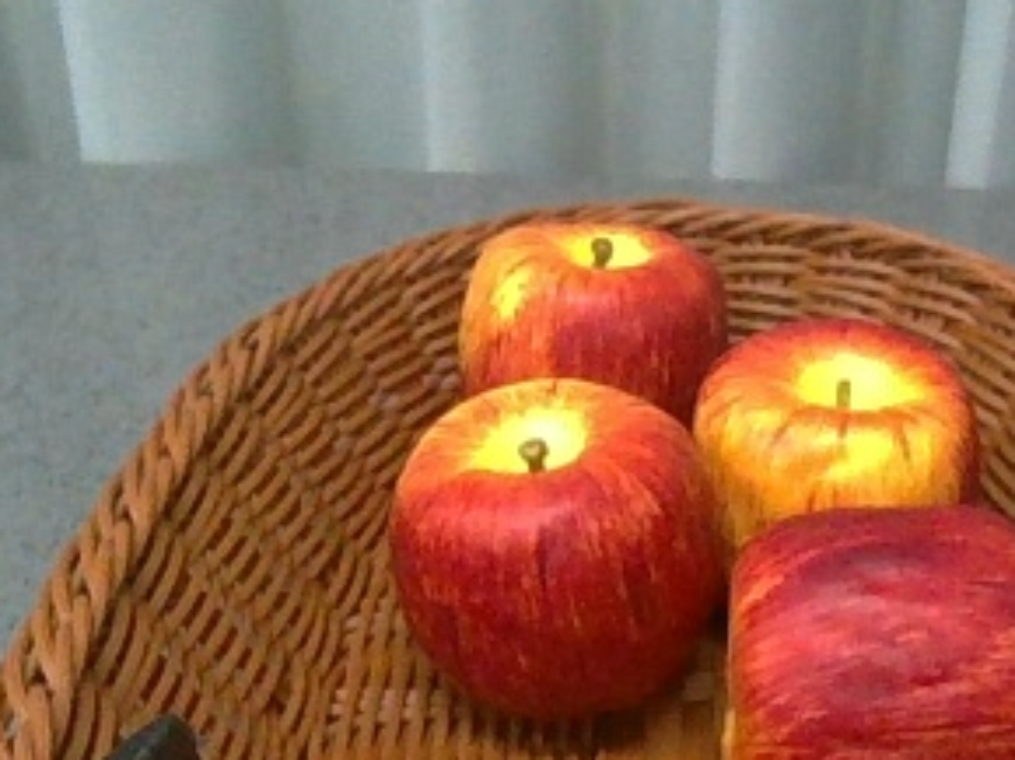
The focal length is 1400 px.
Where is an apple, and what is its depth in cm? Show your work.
Location: (558, 576)
Opposite edges: (525, 381), (583, 716)
Apparent size = sqrt((583 - 525)^2 + (716 - 381)^2) = 340 px
True size ≈ 7.3 cm
Depth = focal length * true size / apparent size = 1400 * 7.3 / 340 = 30.1 cm
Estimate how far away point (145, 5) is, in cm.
62.5
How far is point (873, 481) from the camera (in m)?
0.294
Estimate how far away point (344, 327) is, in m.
0.378
